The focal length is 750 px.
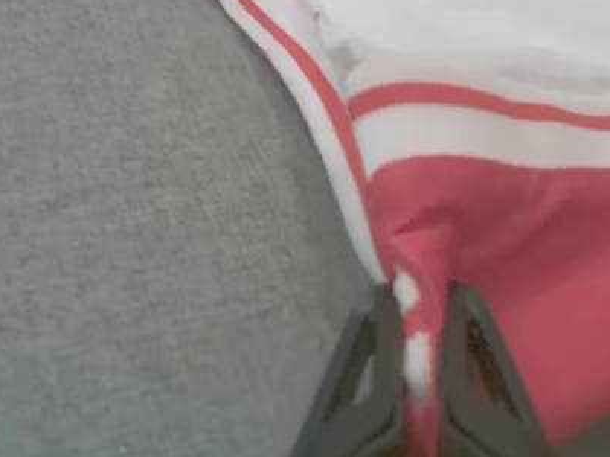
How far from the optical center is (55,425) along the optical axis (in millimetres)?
119

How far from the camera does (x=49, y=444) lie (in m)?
0.117

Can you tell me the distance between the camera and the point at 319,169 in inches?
6.13

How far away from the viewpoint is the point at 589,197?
0.429ft

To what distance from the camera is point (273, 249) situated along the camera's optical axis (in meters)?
0.143

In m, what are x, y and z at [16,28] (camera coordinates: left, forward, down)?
(0.063, 0.175, -0.044)

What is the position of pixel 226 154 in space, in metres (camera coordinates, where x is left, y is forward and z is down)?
(0.015, 0.157, -0.015)

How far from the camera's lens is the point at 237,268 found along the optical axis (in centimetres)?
13.9

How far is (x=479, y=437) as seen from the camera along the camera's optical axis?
0.075 meters

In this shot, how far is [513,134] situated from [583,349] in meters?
0.040

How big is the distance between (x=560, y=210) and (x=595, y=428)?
0.129ft

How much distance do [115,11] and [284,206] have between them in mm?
69

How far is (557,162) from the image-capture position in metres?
0.131

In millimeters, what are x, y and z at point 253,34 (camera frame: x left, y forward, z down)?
(11, 172, -44)

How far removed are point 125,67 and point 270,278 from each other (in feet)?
0.206

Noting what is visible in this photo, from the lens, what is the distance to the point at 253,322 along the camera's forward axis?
133 mm

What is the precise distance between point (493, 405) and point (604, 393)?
0.050m
